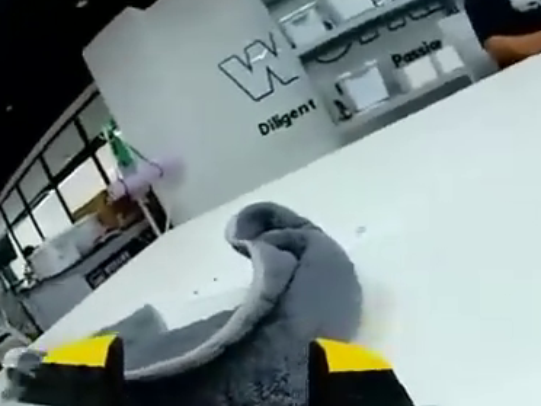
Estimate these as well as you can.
Looking through the camera, the surface at (87, 258) is about 1.91 m away.
Seen from the camera, the surface at (7, 201) lies at a depth of 4.08 m.
From the viewpoint, the surface at (5, 208) is farther than the surface at (90, 163) by approximately 0.64 m.
Looking through the camera, the surface at (87, 109) is about 3.27 m away.
